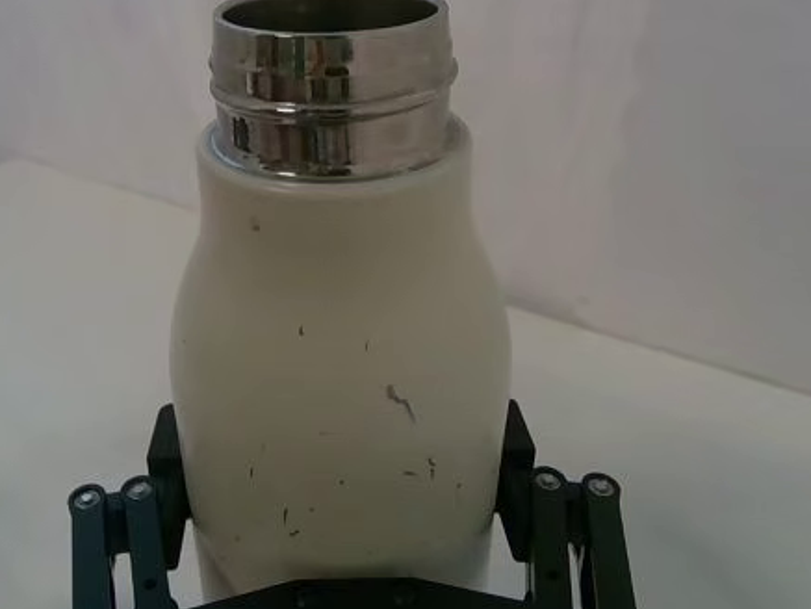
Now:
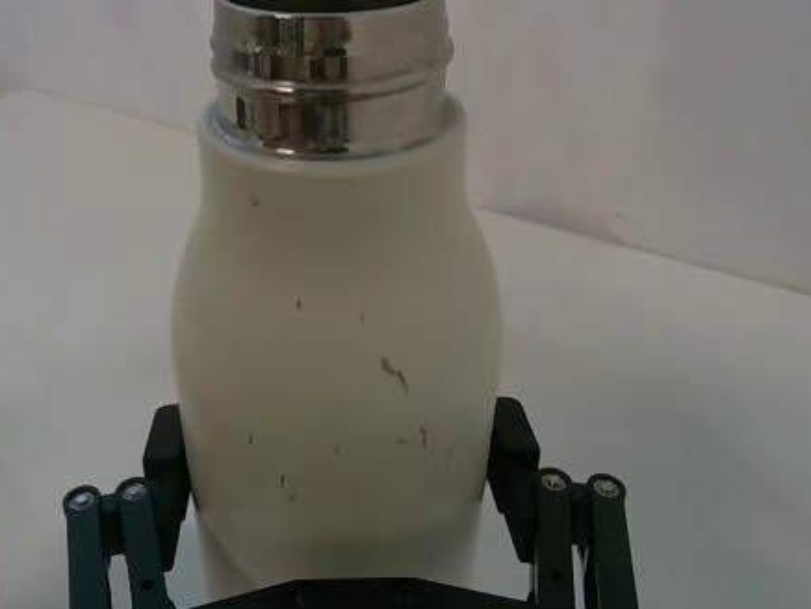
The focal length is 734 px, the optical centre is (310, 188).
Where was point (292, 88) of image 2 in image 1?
moved
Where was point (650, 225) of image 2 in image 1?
[616, 306]
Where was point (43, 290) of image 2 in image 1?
[33, 364]
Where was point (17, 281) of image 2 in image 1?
[8, 354]
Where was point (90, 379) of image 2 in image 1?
[77, 456]
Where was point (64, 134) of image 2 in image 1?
[56, 204]
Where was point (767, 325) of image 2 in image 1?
[726, 406]
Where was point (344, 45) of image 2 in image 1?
moved
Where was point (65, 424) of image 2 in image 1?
[52, 501]
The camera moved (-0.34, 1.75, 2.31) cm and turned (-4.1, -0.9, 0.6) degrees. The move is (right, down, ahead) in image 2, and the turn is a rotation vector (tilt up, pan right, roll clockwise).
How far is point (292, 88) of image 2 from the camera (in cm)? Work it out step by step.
Match in image 1: it moved, so can't triangulate
Depth by eye ≈ 11.7 cm
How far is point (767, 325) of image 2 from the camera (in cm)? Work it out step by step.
Match in image 1: (726, 406)
Lens distortion: small
Without the rotation = (726, 406) rotated by (4.1, 0.9, -0.6) degrees = (736, 347)
Disparity in x = 736 − 767 = -31 px
Pixels from centre = 736 − 310 = 426 px
Depth = (focal length × move right − pixels from centre × move ahead) ÷ disparity = (734 × (-0.34) − 426 × 2.31) ÷ (-31) = (-249.56 − 984.06) ÷ (-31) = -1233.62 ÷ (-31) = 39.8 cm
